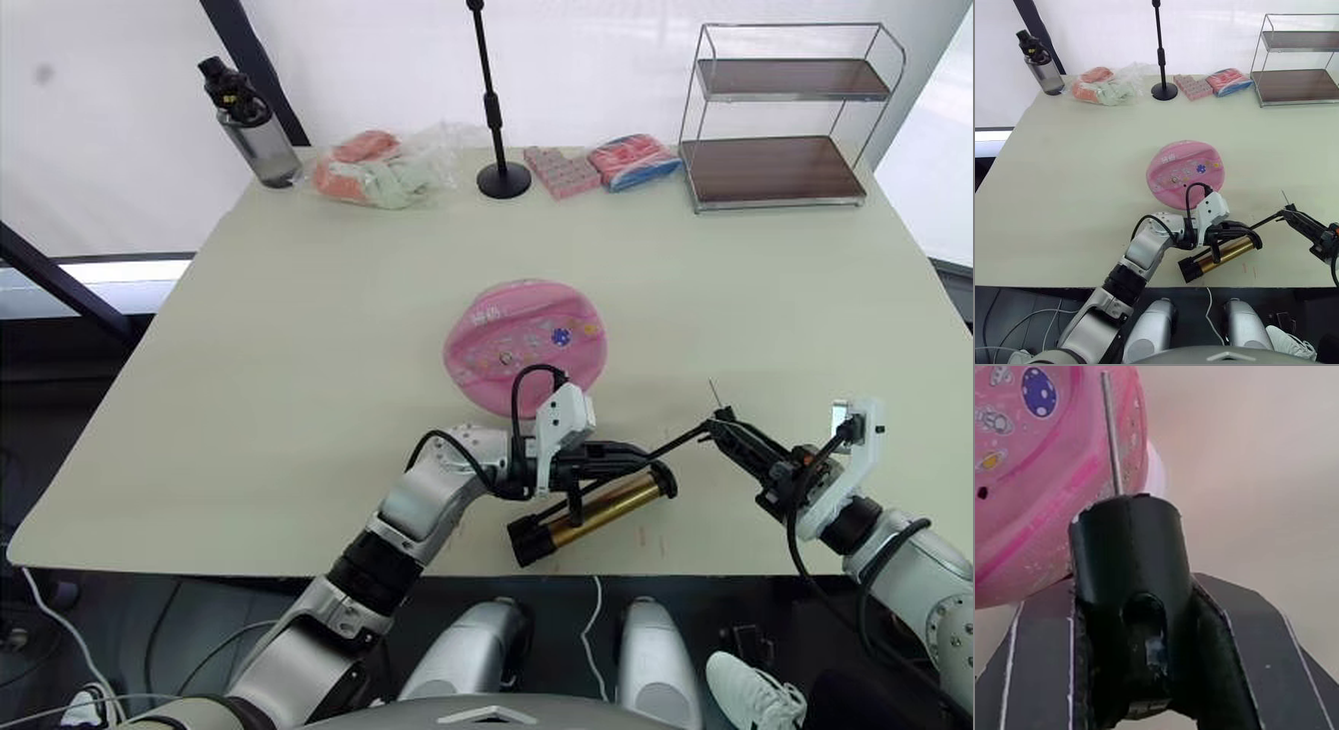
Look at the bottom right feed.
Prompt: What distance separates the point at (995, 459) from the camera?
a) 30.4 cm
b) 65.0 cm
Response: a

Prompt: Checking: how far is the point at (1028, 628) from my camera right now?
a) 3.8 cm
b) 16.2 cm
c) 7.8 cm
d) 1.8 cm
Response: c

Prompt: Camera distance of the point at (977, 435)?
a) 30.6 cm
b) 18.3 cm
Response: a

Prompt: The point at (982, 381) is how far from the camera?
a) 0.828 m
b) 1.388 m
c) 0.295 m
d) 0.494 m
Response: c

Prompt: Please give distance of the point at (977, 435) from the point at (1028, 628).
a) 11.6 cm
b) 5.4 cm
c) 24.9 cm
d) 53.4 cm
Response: c

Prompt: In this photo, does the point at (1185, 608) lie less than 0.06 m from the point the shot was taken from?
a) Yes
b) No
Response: b

